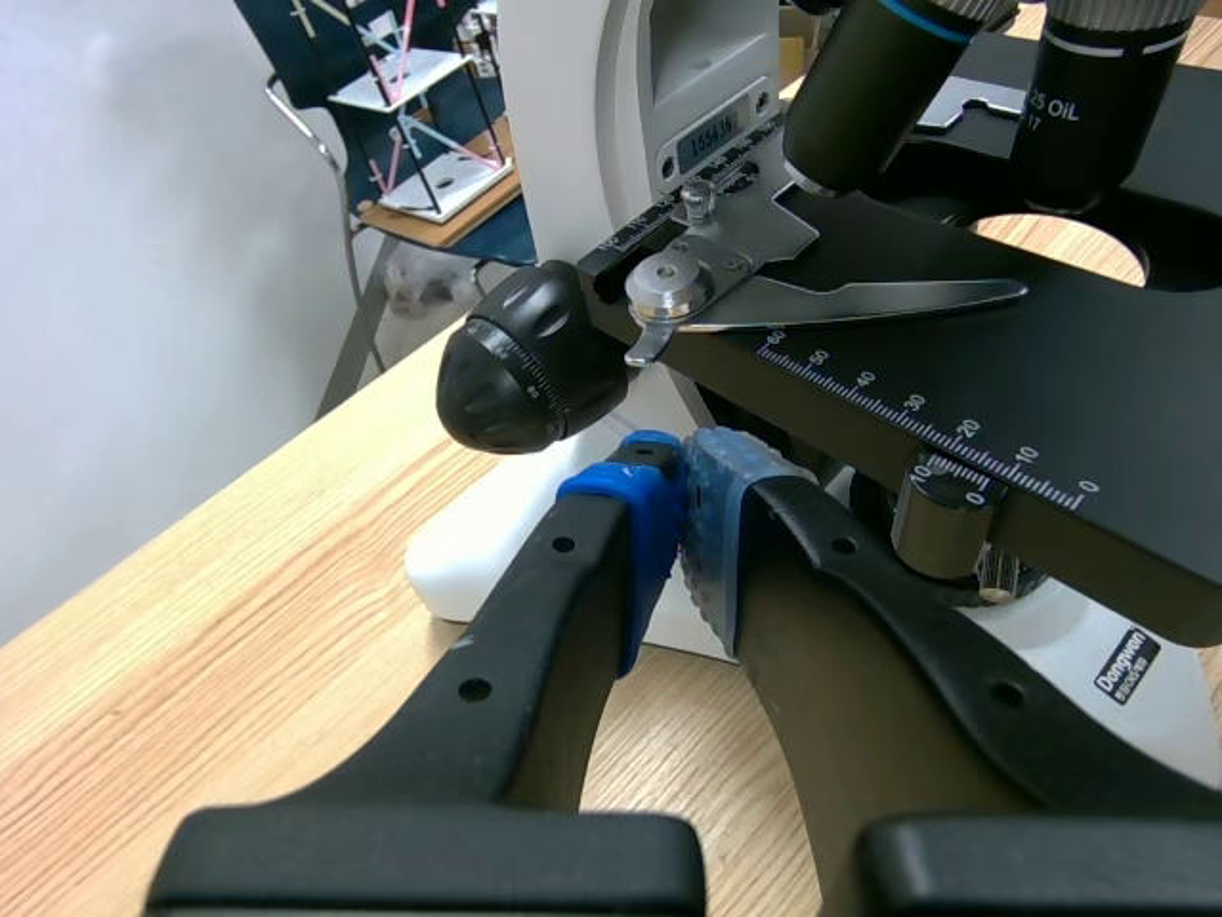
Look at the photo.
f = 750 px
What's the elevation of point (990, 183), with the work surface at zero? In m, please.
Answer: 0.183 metres
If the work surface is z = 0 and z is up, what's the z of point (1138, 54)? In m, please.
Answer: 0.219 metres
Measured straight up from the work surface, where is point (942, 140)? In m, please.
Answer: 0.190 metres
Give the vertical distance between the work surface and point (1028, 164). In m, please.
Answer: 0.198 metres
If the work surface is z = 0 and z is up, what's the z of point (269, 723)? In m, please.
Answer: 0.000 metres
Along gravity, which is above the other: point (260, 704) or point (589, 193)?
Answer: Point (589, 193)
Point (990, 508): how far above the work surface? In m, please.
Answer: 0.182 metres
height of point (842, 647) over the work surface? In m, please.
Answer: 0.203 metres
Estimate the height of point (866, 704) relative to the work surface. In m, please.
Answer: 0.202 metres
